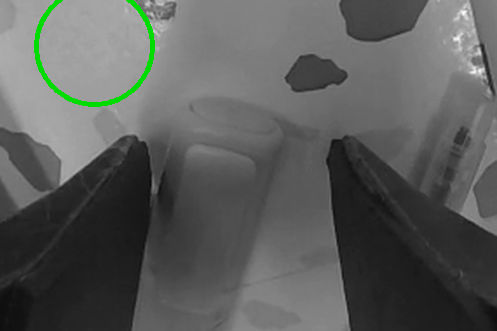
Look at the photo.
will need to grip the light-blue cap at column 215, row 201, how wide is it I'd say 22 millimeters.
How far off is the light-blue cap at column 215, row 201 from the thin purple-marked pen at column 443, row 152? Straight line: 51 millimeters.
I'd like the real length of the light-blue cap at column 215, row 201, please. Somewhere around 47 millimeters.
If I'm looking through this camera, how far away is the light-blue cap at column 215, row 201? About 140 millimeters from the camera.
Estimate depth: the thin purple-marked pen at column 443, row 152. That's 149 millimeters.
